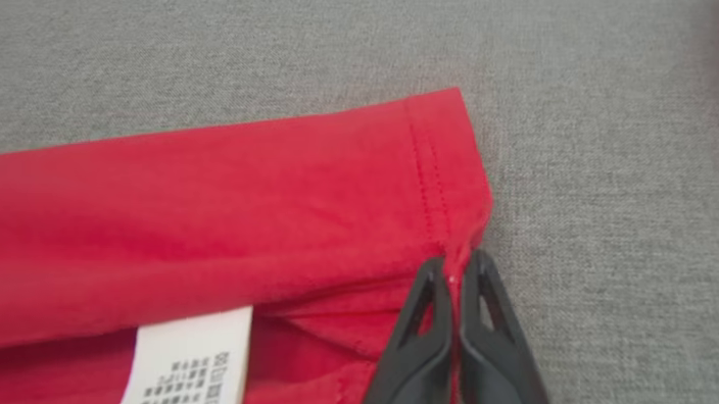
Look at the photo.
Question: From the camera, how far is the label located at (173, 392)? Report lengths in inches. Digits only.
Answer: 4

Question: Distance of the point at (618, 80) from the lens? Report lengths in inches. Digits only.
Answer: 6

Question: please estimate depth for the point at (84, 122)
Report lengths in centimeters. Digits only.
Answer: 21

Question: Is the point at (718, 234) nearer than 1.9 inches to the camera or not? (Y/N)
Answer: N

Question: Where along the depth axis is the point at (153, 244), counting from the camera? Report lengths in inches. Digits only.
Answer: 5

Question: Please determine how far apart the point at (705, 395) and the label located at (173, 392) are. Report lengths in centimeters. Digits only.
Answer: 11

